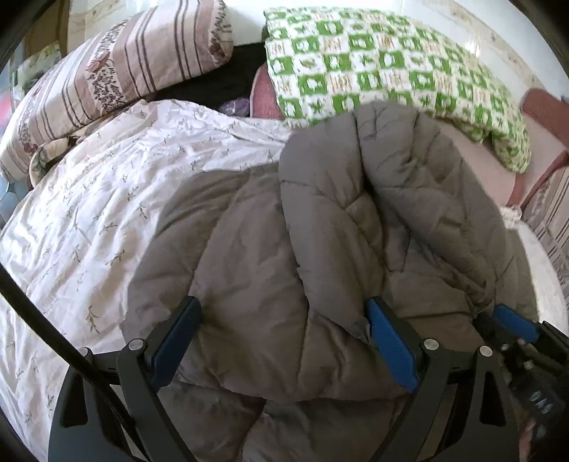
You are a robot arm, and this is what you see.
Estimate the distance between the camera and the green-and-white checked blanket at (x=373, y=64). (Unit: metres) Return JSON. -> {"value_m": 0.246}
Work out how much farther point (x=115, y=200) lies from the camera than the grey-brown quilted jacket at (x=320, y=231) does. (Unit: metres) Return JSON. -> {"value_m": 0.117}
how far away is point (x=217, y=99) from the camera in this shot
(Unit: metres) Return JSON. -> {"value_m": 0.394}
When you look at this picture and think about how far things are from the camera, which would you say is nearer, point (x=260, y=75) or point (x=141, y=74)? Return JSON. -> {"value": "point (x=141, y=74)"}
